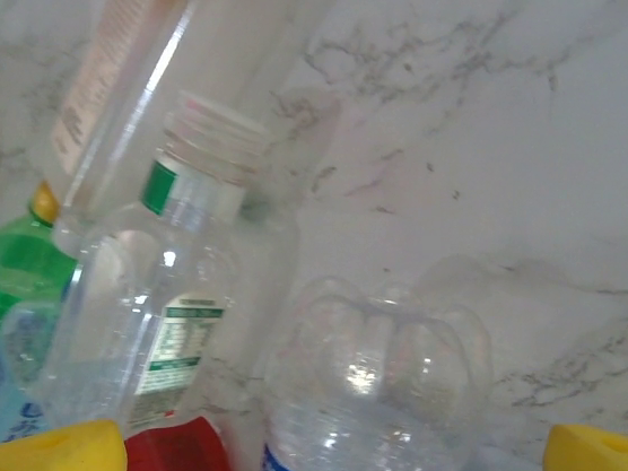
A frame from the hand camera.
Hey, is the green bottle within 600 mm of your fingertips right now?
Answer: Yes.
